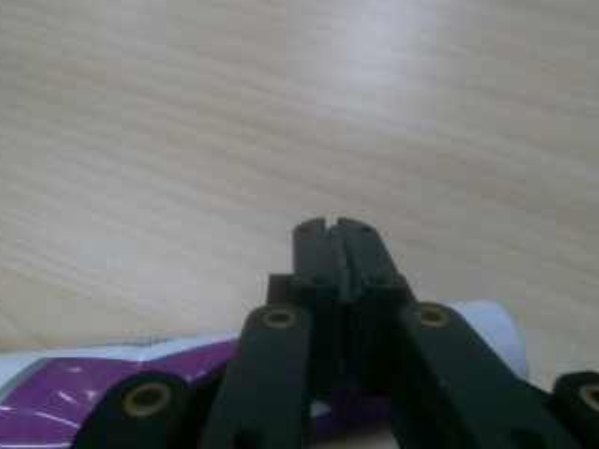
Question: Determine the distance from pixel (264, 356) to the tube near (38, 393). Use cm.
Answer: around 7.6 cm

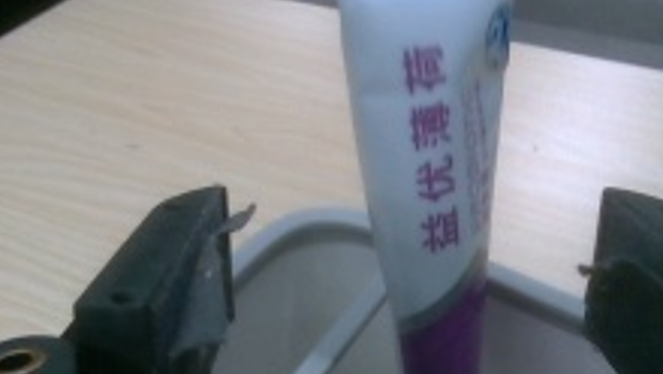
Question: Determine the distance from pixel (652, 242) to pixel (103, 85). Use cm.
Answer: around 41.6 cm

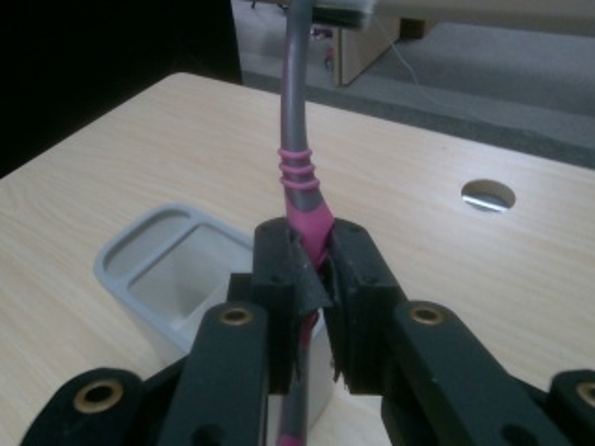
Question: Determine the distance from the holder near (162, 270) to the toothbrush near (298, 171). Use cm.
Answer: around 19.6 cm

